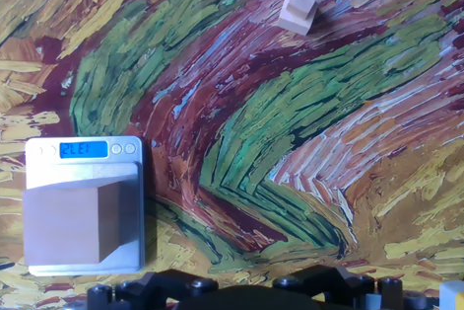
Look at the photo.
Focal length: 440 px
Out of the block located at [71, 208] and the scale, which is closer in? the block
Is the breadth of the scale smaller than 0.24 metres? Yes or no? yes
